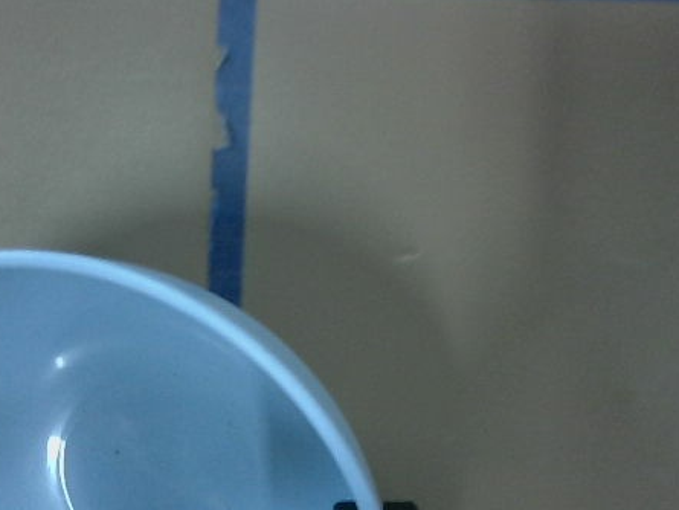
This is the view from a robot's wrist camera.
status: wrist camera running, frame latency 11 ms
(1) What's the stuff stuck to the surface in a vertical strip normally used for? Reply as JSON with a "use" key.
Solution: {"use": "masking or marking off areas on a surface"}
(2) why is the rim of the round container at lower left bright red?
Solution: It isn't red, it's light blue.
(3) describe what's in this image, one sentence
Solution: A smooth, light blue round container, probably a bowl, is partly in view at the lower left on a tan surface marked with blue tape.
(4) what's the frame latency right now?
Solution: 11 ms
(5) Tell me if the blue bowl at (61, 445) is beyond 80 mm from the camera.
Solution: yes
